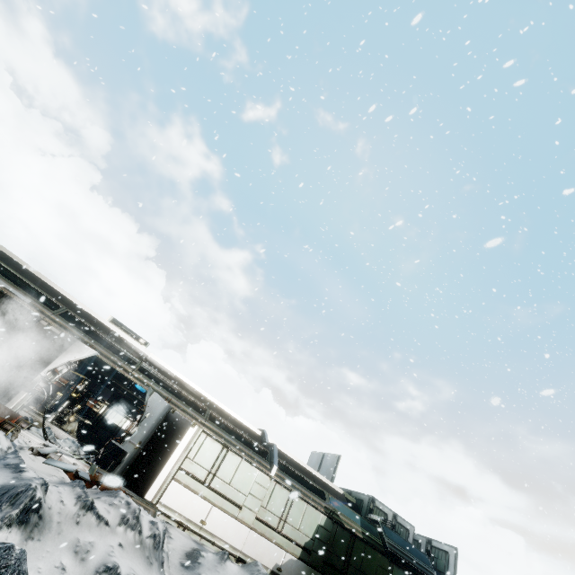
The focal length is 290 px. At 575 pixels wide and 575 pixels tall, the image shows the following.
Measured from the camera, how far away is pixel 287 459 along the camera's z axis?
50.0 feet

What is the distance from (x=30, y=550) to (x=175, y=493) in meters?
5.98

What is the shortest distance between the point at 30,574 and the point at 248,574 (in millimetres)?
6127

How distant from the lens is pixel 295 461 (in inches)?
615

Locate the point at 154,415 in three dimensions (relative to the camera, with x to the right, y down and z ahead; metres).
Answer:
(-4.87, 4.67, 10.48)

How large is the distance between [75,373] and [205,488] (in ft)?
35.7

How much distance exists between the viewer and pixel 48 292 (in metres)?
12.5

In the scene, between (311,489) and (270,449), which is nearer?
(270,449)

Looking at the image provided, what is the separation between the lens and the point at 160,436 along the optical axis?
1072cm

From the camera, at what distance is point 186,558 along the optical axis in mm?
8141

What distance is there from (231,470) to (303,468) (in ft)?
19.2

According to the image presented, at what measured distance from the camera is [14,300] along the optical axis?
391 inches

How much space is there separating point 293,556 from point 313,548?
956mm

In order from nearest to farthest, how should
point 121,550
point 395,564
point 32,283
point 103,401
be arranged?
point 121,550 → point 32,283 → point 395,564 → point 103,401

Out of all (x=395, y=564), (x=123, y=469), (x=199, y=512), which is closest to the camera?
(x=123, y=469)

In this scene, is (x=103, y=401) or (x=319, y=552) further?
(x=103, y=401)

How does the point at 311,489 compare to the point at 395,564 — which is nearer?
the point at 395,564

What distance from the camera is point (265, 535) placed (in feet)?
36.4

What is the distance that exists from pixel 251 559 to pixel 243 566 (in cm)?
241

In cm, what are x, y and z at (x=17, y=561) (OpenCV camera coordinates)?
(-367, 372, 391)

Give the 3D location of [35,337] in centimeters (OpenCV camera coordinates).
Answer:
(-878, 174, 1002)

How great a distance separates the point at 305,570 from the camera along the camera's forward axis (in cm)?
1136

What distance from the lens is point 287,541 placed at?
449 inches
